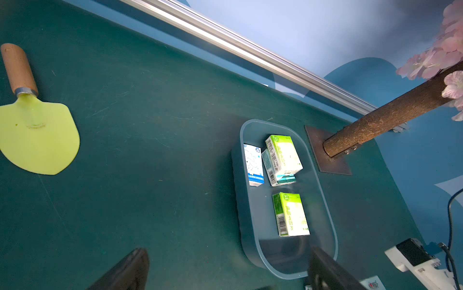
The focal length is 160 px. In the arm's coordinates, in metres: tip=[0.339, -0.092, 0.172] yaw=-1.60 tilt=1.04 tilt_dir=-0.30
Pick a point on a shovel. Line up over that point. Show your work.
Shovel: pixel (37, 138)
Going straight down, the gripper lands at: (181, 249)
Offset right in the picture: about -0.193 m
Offset up in the picture: about 0.113 m
Picture right, in the arm's axes = (cos(yaw), sin(yaw)) = (cos(-1.60), sin(-1.60)) = (-0.029, -1.000)
Picture up, in the arm's axes = (-sin(yaw), cos(yaw)) = (1.000, -0.029)
Move = offset right * picture right + offset up * picture up = -0.193 * (-0.029, -1.000) + 0.113 * (1.000, -0.029) = (0.119, 0.190) m
Target = tip + move = (0.339, -0.092) + (0.119, 0.190) = (0.458, 0.098) m
Length of the move = sqrt(0.119^2 + 0.190^2) = 0.224 m
Lined up before moving (within 0.02 m)? 0.224 >= 0.02, so no
